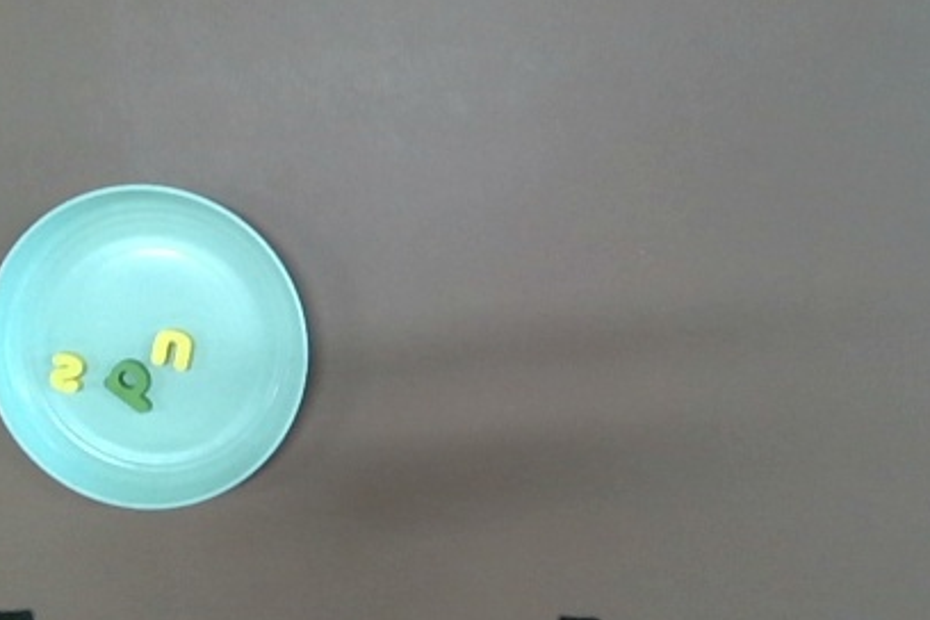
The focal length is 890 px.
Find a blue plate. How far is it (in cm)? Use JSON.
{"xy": [142, 320], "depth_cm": 55.4}
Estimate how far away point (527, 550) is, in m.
0.565
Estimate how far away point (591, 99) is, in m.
0.525
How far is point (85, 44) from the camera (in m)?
0.535
